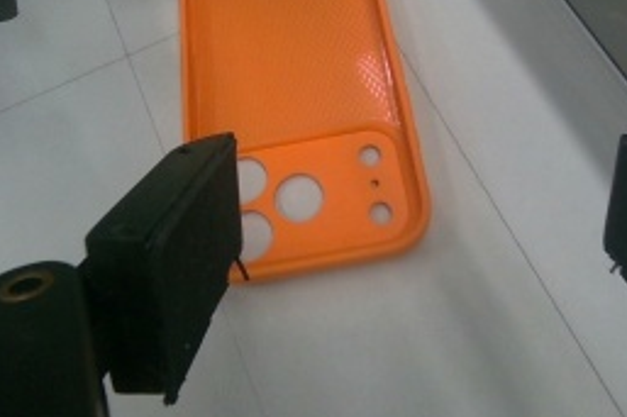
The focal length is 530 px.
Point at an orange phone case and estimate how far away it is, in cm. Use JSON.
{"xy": [291, 62], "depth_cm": 19.5}
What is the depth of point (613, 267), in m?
0.164
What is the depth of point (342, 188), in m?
0.176
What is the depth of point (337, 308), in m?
0.166
